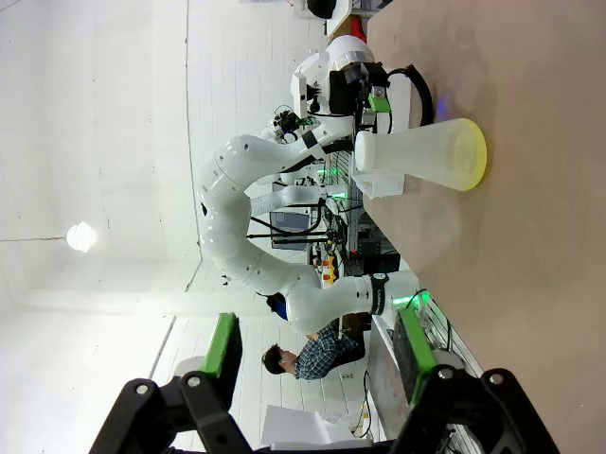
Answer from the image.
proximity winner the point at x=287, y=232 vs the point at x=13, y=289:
The point at x=287, y=232.
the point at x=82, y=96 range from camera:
11 ft.
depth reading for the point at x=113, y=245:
14 ft.
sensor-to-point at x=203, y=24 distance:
12 ft.
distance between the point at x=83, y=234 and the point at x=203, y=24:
9 ft.
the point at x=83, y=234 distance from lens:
9 ft.
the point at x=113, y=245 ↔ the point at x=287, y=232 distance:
10 ft.
